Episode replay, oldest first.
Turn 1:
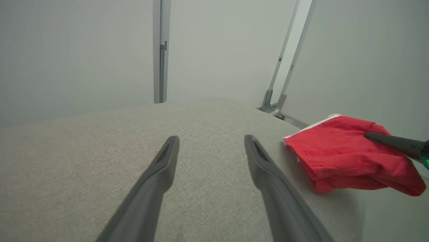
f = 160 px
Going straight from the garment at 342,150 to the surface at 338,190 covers 77 millimeters.
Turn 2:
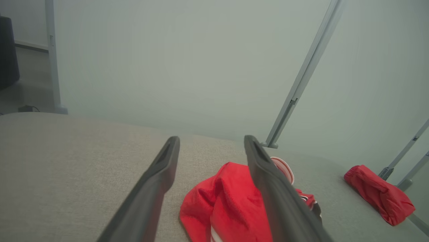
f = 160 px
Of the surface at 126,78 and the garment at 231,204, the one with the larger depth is the surface at 126,78.
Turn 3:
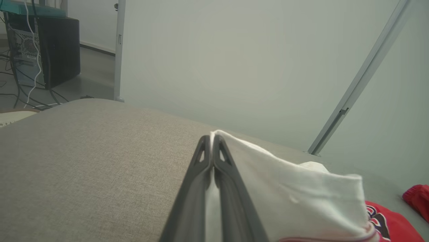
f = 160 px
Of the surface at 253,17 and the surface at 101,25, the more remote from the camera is the surface at 101,25.
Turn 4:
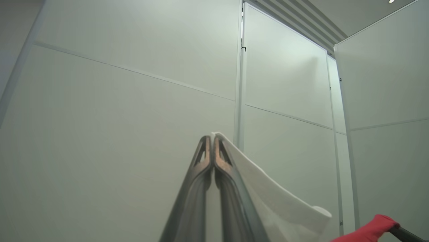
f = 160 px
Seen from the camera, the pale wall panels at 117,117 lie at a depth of 681 millimeters.
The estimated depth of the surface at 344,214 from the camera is 1220 millimeters.
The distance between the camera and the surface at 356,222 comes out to 1077 millimeters.
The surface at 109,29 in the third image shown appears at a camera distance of 2366 millimeters.
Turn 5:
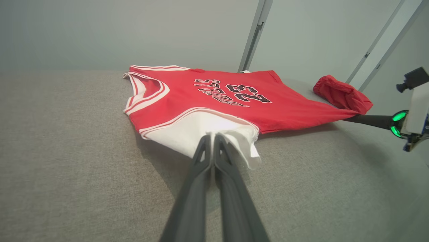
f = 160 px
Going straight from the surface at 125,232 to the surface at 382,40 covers 1640 millimeters.
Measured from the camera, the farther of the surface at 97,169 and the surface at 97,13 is the surface at 97,13.
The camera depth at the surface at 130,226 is 139 millimeters.
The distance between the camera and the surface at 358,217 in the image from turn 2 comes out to 338 millimeters.
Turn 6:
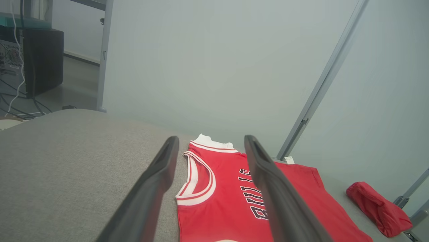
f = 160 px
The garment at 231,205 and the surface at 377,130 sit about 1045 millimeters from each other.
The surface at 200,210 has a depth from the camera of 276 millimeters.
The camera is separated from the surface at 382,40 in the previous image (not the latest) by 1027 millimeters.
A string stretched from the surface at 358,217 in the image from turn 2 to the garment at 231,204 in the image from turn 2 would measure 342 millimeters.
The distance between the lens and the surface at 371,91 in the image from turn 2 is 807 millimeters.
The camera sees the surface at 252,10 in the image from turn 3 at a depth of 581 millimeters.
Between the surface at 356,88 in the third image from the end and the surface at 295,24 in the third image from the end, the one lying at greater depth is the surface at 295,24 in the third image from the end.
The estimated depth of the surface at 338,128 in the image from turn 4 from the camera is 1318 millimeters.
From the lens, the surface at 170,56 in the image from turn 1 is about 714 millimeters away.
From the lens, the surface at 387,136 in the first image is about 243 millimeters away.
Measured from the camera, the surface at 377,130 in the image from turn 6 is 867 millimeters away.
